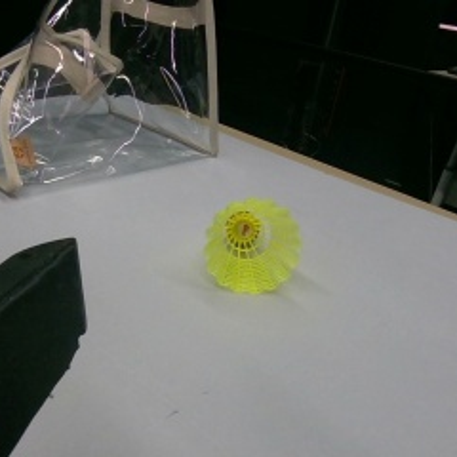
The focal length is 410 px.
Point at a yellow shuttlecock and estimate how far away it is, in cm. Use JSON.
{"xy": [254, 233], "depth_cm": 29.4}
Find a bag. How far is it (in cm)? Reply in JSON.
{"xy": [90, 105], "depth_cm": 46.5}
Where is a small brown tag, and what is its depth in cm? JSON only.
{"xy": [21, 143], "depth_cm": 36.3}
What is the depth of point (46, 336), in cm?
7.1
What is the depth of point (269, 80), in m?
1.75
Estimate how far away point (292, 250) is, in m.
0.28
